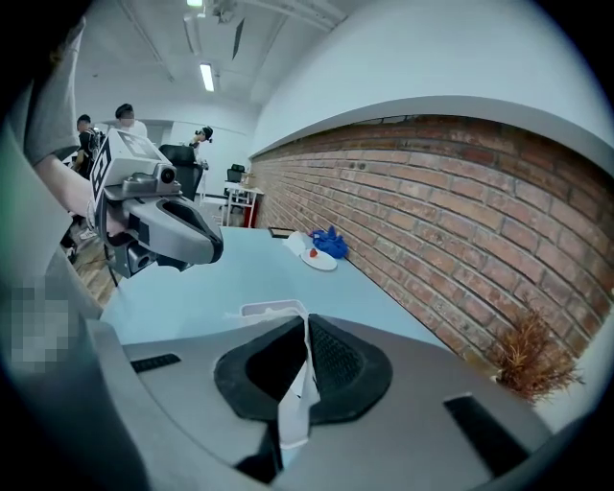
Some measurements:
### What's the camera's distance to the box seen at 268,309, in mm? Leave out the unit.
257

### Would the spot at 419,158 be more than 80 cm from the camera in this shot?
No

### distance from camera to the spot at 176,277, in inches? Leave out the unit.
11.5

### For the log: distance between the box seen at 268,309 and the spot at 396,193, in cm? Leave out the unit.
57.4

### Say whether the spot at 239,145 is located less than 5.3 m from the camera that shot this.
Yes

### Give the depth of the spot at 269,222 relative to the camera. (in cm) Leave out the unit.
180.9

